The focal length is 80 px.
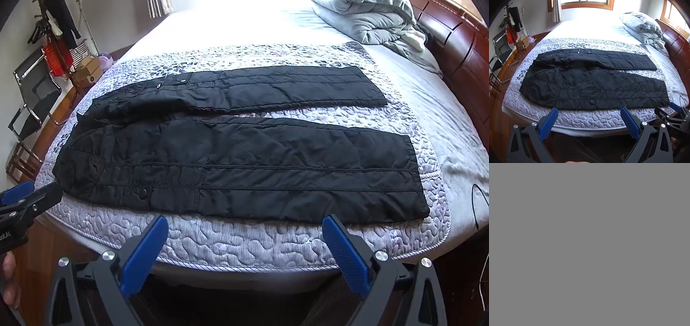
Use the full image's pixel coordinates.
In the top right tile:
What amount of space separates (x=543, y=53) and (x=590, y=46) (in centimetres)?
37.0

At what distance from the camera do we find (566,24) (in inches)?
40.06

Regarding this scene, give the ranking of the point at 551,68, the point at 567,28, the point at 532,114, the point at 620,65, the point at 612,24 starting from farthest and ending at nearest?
1. the point at 612,24
2. the point at 567,28
3. the point at 620,65
4. the point at 551,68
5. the point at 532,114

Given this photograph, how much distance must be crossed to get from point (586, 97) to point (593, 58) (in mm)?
224

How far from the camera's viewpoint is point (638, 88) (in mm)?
337

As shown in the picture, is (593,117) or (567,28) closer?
(593,117)

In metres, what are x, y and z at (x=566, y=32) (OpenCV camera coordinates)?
(-0.292, -0.668, 0.778)

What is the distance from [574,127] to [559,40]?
75.9 cm

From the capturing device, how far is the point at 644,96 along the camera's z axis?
306 millimetres

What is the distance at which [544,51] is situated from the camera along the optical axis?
51.6 centimetres

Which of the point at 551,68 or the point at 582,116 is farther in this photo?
the point at 551,68

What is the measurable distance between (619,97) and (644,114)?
0.151 meters

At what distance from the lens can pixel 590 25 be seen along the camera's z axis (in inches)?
39.01

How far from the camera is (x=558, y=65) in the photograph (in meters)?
0.364

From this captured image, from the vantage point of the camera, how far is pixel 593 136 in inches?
9.30

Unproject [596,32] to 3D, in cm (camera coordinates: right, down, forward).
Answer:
(9.2, -67.7, 81.1)

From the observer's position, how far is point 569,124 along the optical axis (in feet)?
0.782
